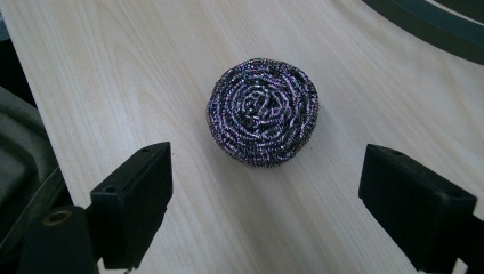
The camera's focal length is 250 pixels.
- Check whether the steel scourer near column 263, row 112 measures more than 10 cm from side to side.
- nope
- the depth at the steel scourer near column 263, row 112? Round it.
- 0.12 m
